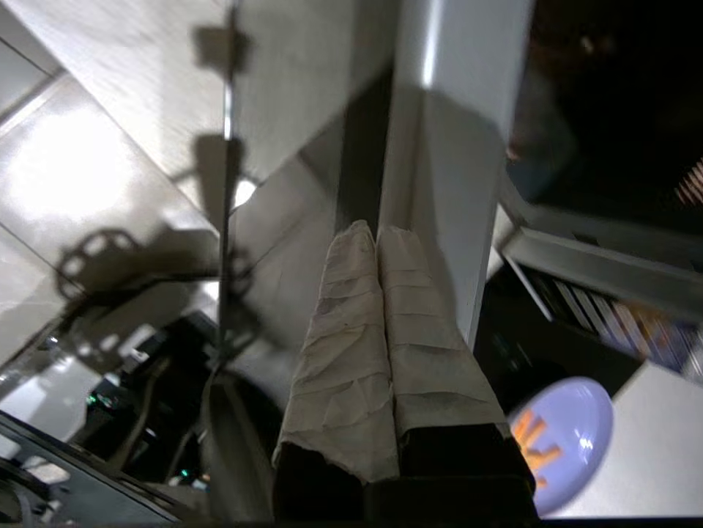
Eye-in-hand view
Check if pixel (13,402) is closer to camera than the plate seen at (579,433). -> no
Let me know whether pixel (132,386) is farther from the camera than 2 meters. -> no
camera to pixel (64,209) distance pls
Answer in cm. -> Depth: 101.9 centimeters.
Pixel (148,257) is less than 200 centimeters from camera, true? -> yes
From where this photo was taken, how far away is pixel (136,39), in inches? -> That's 13.3 inches.
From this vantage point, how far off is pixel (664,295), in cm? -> It's about 35.2 centimeters away.
